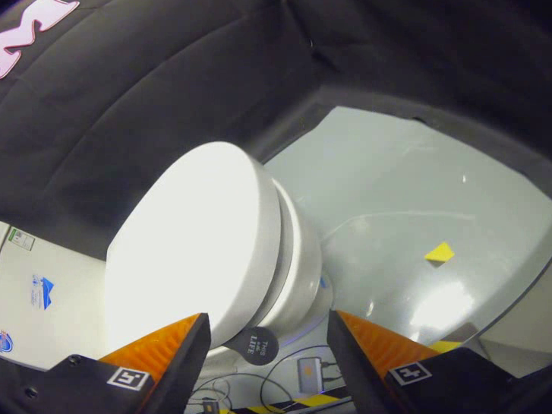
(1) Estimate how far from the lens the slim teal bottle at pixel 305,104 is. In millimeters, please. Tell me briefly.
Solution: The camera can't see the slim teal bottle from here.
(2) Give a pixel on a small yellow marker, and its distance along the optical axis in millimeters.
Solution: 440,253, 401 millimeters
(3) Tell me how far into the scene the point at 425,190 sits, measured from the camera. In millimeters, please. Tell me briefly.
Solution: The point at 425,190 lies at roughly 505 millimeters from the camera.
